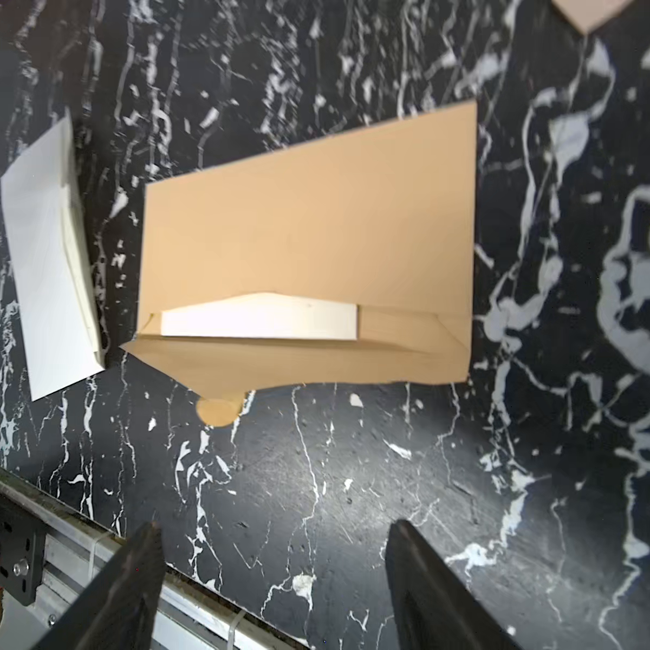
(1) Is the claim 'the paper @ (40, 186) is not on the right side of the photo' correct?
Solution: yes
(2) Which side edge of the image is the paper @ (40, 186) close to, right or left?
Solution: left
